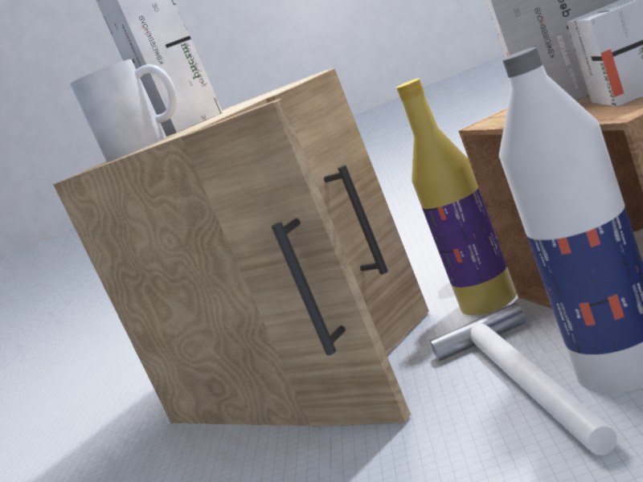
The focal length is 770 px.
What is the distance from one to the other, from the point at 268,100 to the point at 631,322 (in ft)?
1.504

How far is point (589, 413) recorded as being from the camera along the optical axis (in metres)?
0.639

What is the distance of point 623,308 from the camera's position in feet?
2.200

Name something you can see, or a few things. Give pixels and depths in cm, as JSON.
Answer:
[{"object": "hammer", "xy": [526, 374], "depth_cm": 73.8}, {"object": "mug", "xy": [122, 108], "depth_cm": 91.7}, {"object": "bottle", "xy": [455, 211], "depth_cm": 94.1}]

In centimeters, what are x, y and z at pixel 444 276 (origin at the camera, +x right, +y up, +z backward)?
(18.6, -5.4, -116.2)

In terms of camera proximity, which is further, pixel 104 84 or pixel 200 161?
pixel 104 84

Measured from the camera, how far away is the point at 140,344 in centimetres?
100.2

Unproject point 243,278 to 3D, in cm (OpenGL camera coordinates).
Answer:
(-8.2, -4.0, -82.2)

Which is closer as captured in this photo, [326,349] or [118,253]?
[326,349]

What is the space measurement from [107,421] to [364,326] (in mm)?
555

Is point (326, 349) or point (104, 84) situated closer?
point (326, 349)

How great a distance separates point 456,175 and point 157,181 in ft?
1.160

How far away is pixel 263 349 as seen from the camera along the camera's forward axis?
2.827 feet

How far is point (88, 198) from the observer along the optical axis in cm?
93.2

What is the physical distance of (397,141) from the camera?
8.546ft

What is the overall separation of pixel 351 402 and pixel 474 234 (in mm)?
273

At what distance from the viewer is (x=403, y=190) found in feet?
6.052

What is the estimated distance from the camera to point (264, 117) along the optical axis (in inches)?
28.44
